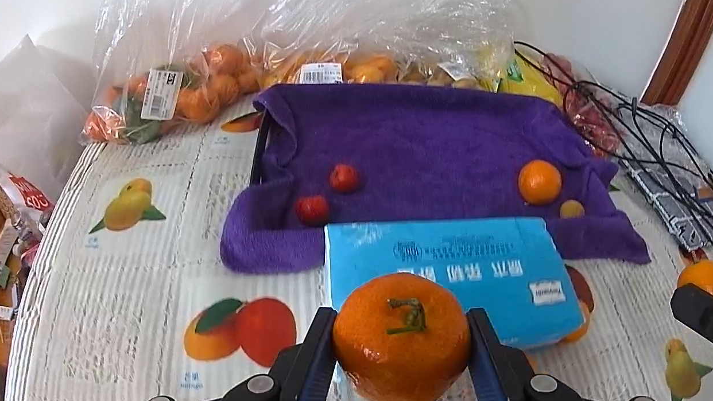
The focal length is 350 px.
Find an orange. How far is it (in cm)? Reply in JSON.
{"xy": [401, 332], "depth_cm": 9.5}
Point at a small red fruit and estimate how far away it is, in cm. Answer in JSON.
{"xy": [344, 179], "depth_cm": 29.1}
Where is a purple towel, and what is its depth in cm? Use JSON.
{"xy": [433, 154], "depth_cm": 35.6}
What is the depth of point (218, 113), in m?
0.36
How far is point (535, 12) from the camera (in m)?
0.45
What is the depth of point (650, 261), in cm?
31.3
